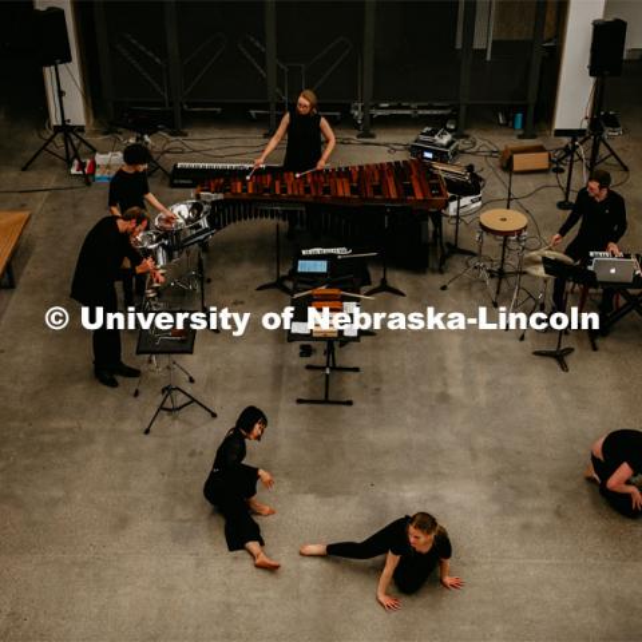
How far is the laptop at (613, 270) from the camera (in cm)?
846.9
